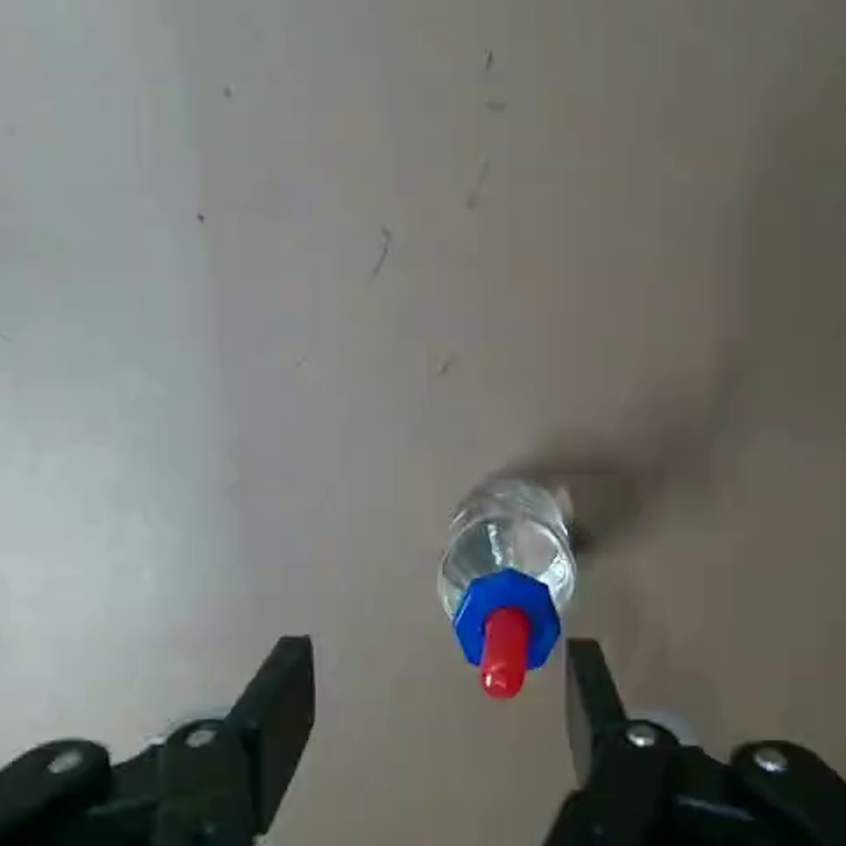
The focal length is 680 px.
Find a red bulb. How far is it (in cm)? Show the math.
Position in the image: (506, 653)
Edge pixels: (501, 699), (508, 609)
Span in pixels = √((508 - 501)² + (699 - 609)²) = 90 px
Real span ≈ 2.9 cm
Depth = focal length × real span / span in pixels = 680 × 2.9 / 90 = 21.9 cm
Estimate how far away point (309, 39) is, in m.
0.297
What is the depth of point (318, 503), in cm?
33.2
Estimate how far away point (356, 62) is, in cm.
29.8
